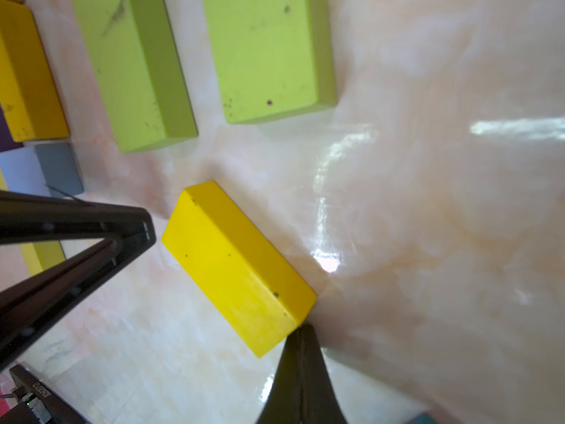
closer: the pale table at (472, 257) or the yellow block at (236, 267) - the pale table
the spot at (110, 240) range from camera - 9.6 cm
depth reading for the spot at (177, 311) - 14.1 cm
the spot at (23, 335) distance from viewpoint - 7.8 cm
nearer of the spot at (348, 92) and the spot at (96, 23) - the spot at (348, 92)
